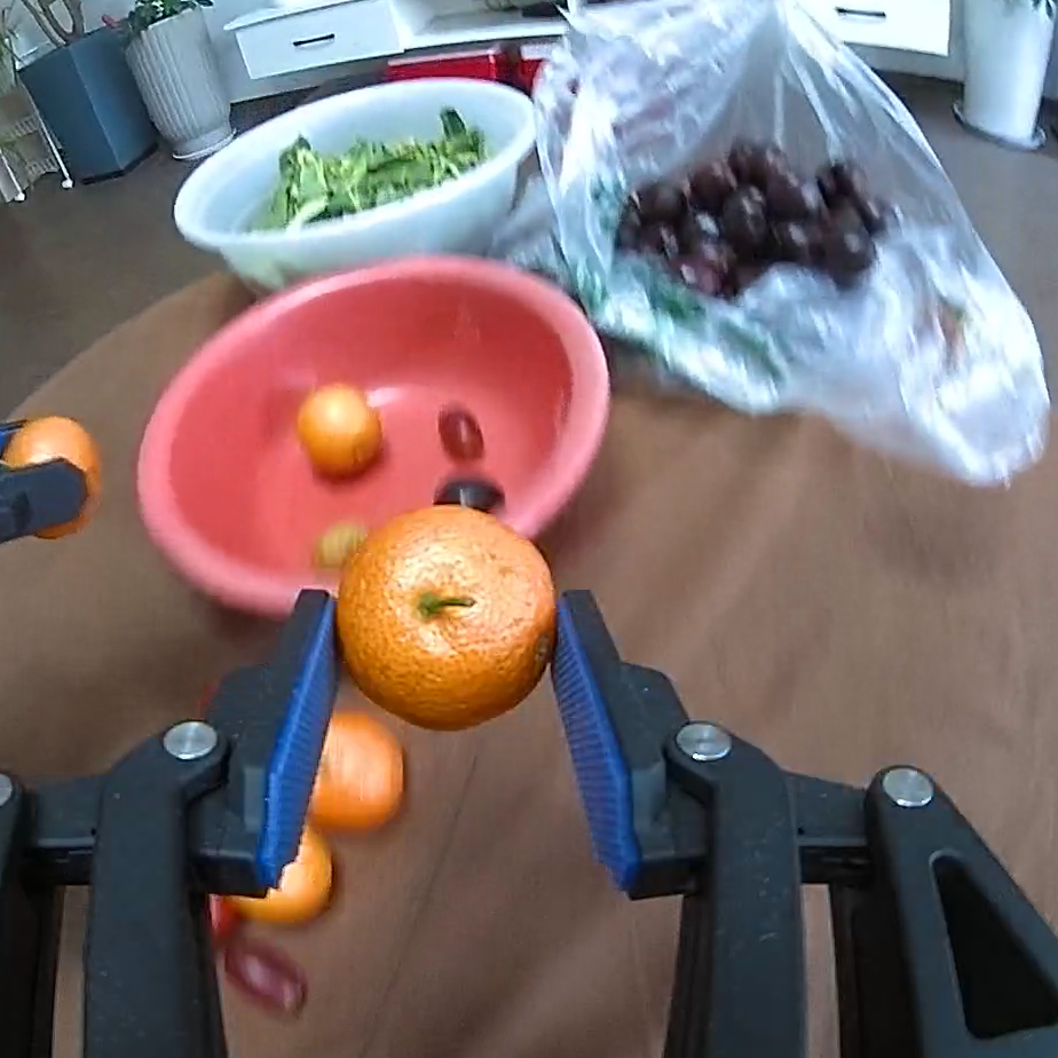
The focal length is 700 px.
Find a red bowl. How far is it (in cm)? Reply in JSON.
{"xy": [425, 337], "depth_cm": 35.0}
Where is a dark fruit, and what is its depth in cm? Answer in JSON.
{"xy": [463, 440], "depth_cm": 31.5}
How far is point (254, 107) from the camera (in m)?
2.291
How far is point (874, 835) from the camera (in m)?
0.059
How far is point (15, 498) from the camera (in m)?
0.159
